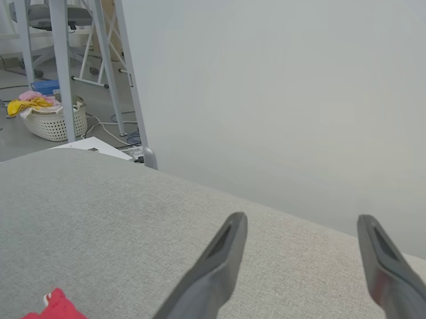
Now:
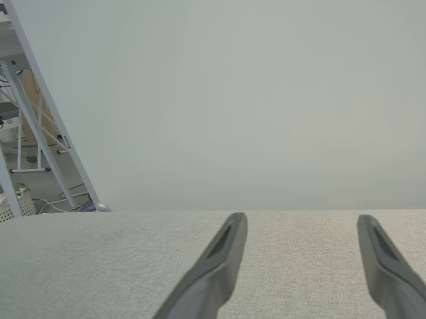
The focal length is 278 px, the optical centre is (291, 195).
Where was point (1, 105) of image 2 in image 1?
[77, 10]
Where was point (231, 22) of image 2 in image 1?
[332, 7]
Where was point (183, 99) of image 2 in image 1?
[255, 74]
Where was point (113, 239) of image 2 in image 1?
[154, 214]
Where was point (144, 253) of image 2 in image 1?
[181, 243]
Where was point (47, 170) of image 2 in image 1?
[105, 86]
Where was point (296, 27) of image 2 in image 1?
[403, 33]
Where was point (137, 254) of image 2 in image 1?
[173, 243]
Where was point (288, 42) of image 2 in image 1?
[388, 47]
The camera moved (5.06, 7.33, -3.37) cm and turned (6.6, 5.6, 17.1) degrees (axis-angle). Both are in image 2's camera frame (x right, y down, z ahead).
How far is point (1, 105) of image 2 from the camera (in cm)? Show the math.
Same point in image 1: (77, 10)
Lens distortion: too large to triangulate
Depth by eye ≈ 200.6 cm
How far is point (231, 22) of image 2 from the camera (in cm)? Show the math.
Same point in image 1: (332, 7)
Lens distortion: small
With the camera's turn undone = (332, 7) rotated by (-6.6, -5.6, -17.1) degrees = (255, 51)
Parallax in y = 51 − 22 = 29 px
Pixels from centre = 51 − 195 = -144 px
Depth = (focal length × move down − pixels from centre × move ahead) ÷ parallax = (278 × 7.33 − (-144) × (-3.37)) ÷ 29 = (2037.74 − 485.28) ÷ 29 = 1552.46 ÷ 29 = 53.5 cm
